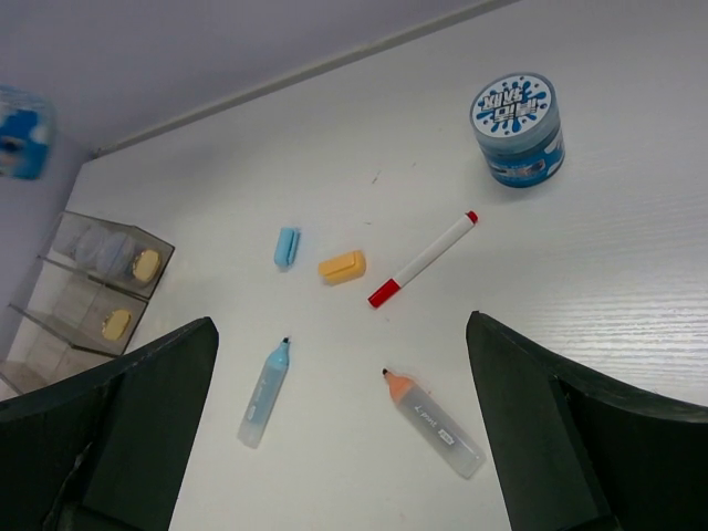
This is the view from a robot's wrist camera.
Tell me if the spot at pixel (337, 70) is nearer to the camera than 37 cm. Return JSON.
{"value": false}

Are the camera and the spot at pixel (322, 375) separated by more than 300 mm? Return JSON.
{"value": true}

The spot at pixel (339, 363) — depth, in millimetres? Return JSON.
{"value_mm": 398}

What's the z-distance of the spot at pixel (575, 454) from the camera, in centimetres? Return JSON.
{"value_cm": 7.5}

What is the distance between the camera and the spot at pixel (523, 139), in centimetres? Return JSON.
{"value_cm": 32.6}

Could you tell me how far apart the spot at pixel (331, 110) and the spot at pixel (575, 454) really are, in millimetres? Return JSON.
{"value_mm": 526}

